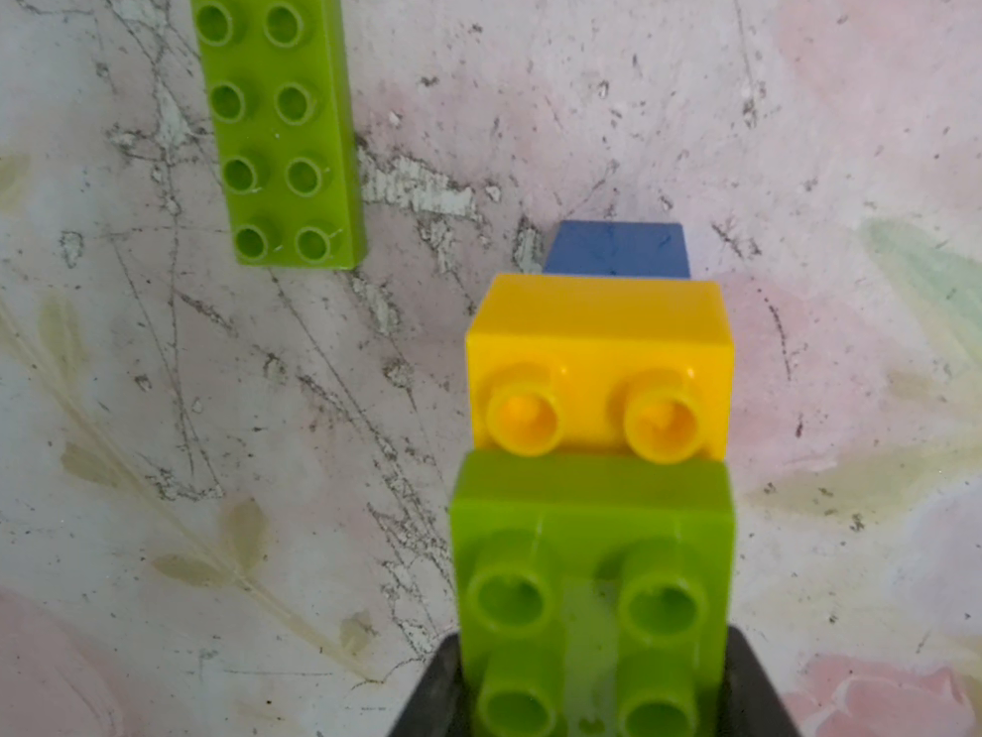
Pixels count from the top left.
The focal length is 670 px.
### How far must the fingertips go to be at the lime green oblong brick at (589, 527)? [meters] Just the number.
0.035

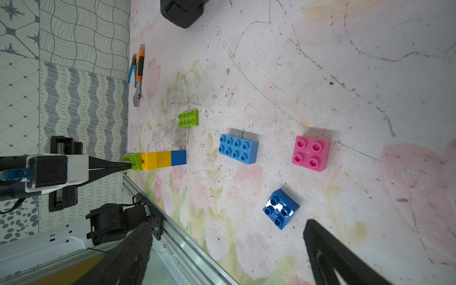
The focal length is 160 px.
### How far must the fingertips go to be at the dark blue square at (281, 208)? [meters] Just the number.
0.128

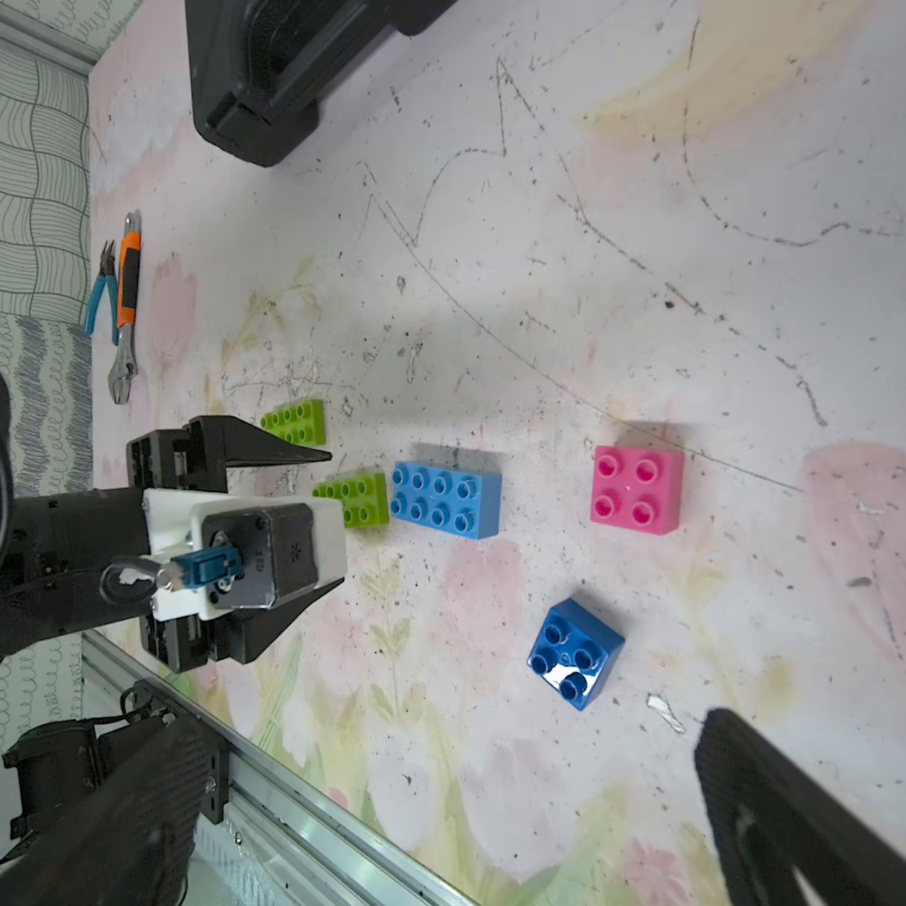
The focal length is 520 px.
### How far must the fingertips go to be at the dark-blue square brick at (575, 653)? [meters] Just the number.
0.149

